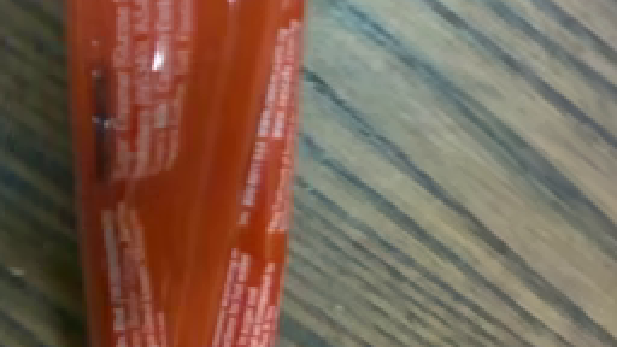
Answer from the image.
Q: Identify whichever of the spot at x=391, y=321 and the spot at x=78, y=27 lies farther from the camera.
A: The more distant is the spot at x=391, y=321.
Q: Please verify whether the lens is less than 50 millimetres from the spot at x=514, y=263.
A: no
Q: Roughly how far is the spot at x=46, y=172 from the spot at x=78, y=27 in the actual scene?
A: Straight line: 18 millimetres.
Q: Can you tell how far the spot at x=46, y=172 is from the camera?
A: Looks like 88 millimetres.
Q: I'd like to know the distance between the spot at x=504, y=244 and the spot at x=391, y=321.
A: It comes to 17 millimetres.
